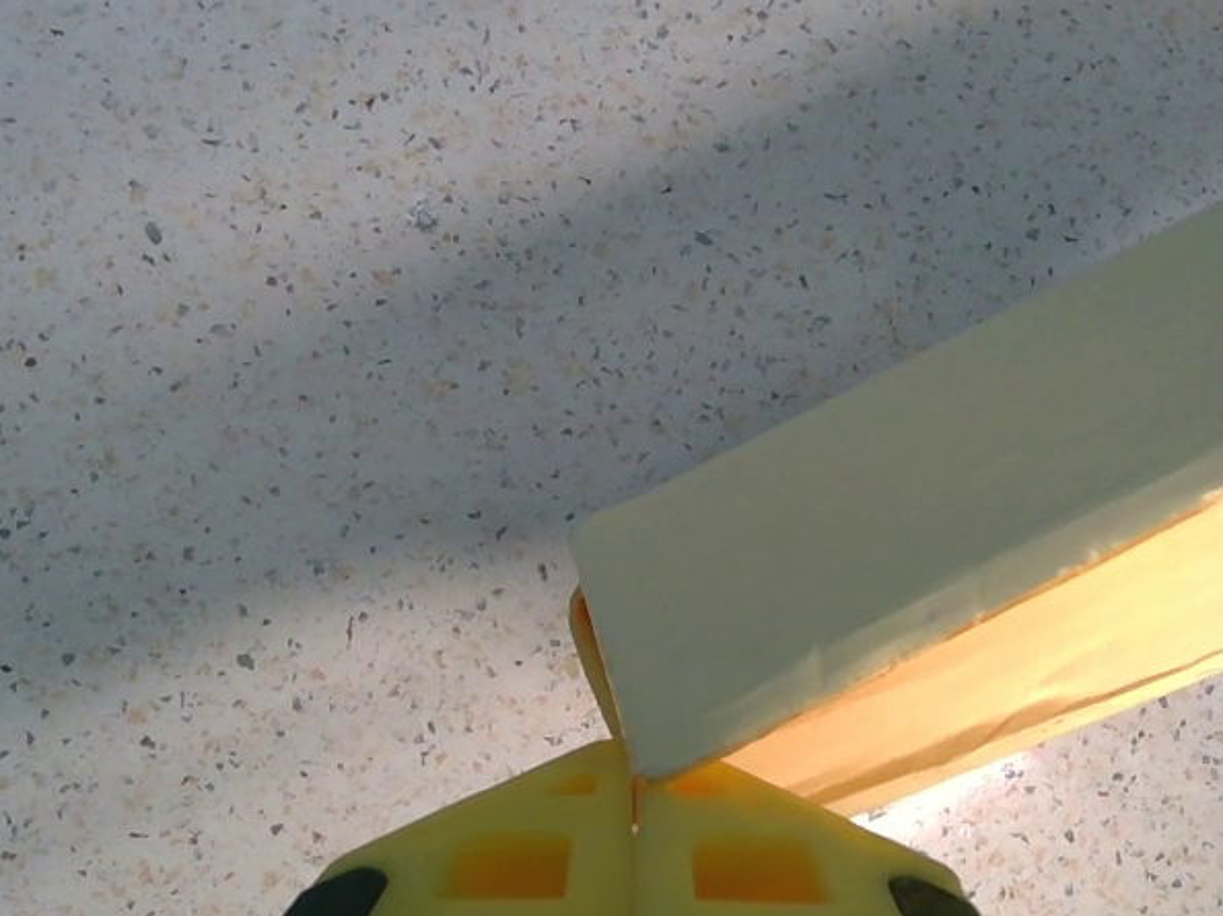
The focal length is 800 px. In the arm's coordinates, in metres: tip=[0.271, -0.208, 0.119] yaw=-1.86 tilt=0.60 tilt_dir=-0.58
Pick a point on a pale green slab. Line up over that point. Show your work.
Pale green slab: pixel (1040, 441)
Where the gripper would land: (556, 671)
Offset right in the image ≈ 0.048 m
Offset up in the image ≈ 0.041 m
Image right, in the arm's axes = (cos(yaw), sin(yaw)) = (cos(-1.86), sin(-1.86)) = (-0.285, -0.958)
Image up, in the arm's axes = (-sin(yaw), cos(yaw)) = (0.958, -0.285)
Move = offset right * image right + offset up * image up = 0.048 * (-0.285, -0.958) + 0.041 * (0.958, -0.285) = (0.026, -0.058) m
Target = tip + move = (0.271, -0.208) + (0.026, -0.058) = (0.297, -0.266) m
Distance to move = sqrt(0.026^2 + (-0.058)^2) = 0.064 m
Lined up already (within 0.02 m)? 0.064 >= 0.02, so no
